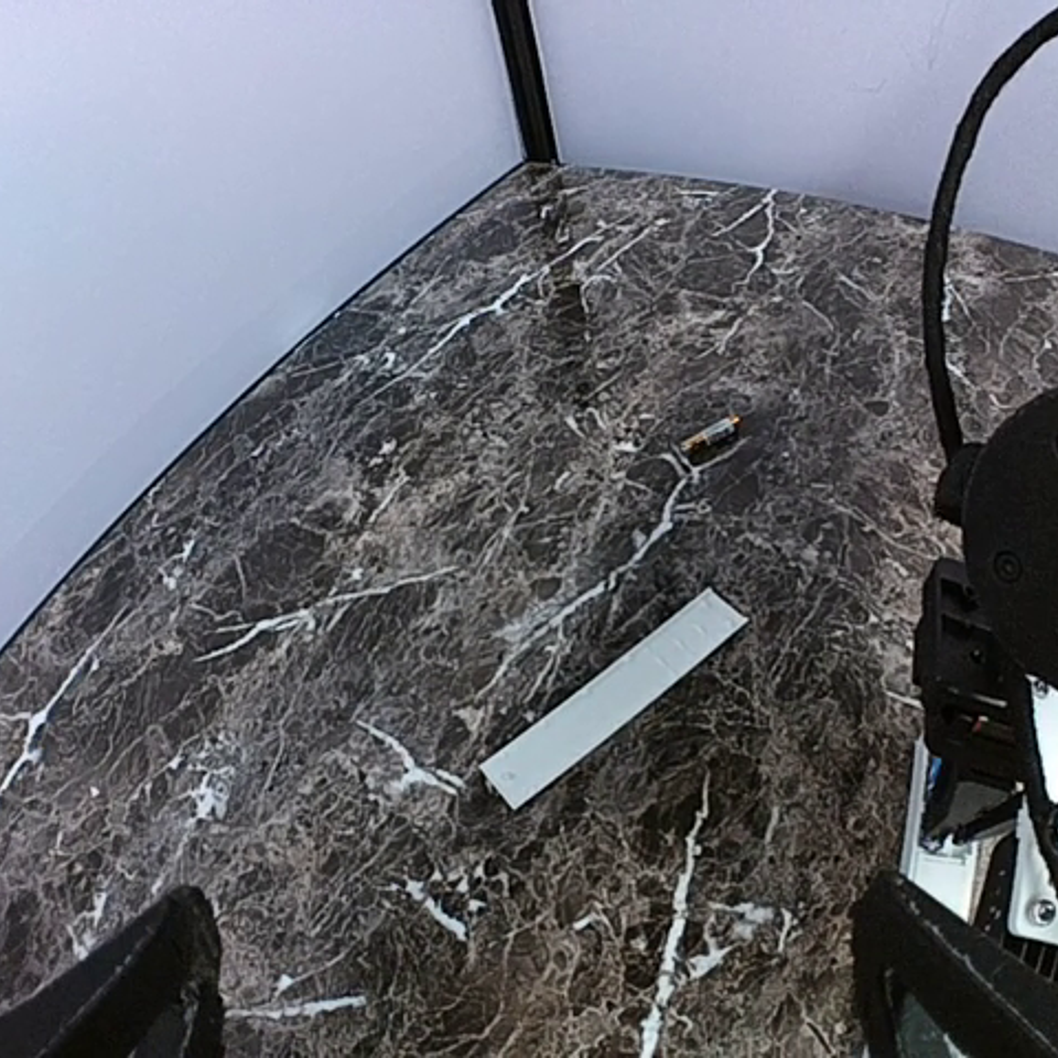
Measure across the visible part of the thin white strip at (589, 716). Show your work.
Real span ≈ 14.9 cm
Opposite edges: (495, 790), (731, 607)
Span in pixels = √((731 − 495)² + (790 − 607)²) = 299 px
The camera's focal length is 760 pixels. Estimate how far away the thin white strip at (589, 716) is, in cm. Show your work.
Depth = focal length × real span / span in pixels = 760 × 14.9 / 299 = 37.9 cm
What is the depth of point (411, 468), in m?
0.497
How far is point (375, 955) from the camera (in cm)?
29.8
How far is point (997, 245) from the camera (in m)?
0.550
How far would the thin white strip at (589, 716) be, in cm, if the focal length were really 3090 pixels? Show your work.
Depth = focal length × real span / span in pixels = 3090 × 14.9 / 299 = 154.0 cm
